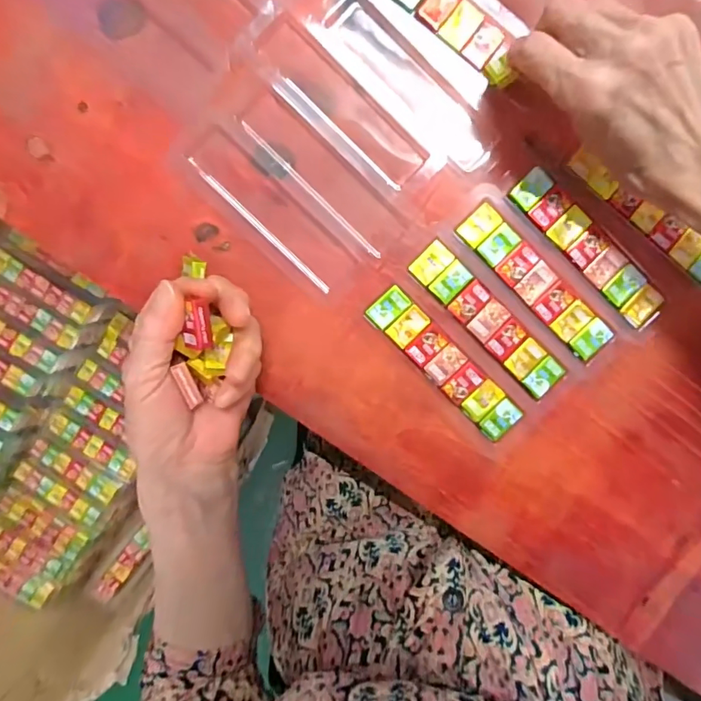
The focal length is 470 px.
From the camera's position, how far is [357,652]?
0.360 m

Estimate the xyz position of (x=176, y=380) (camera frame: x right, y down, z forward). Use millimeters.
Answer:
(-89, 14, 255)

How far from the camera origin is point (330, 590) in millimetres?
406

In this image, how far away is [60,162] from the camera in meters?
0.300

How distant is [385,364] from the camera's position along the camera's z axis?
1.016 ft

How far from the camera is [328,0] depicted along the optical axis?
265mm

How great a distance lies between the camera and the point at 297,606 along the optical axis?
41.8 centimetres

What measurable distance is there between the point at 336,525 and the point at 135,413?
0.836 ft

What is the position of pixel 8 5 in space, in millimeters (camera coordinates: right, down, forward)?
(-206, -210, 284)

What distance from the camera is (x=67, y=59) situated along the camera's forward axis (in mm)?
289

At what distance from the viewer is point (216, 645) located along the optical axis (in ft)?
1.074

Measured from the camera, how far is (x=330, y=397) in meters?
0.317

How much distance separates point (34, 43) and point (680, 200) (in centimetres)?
38.0

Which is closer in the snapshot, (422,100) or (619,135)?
(619,135)

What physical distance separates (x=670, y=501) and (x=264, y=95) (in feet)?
1.229

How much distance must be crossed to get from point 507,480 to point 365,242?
7.19 inches

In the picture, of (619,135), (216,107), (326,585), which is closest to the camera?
(619,135)

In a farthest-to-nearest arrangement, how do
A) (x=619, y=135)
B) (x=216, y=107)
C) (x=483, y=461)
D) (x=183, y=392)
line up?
(x=483, y=461), (x=216, y=107), (x=183, y=392), (x=619, y=135)

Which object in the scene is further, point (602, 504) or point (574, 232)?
point (602, 504)

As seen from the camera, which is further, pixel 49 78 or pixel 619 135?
pixel 49 78

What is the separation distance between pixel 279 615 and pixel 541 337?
12.82 inches

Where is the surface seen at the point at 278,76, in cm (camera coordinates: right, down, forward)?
(-4.3, -16.8, 27.9)

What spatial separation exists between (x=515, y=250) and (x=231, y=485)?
0.224 metres
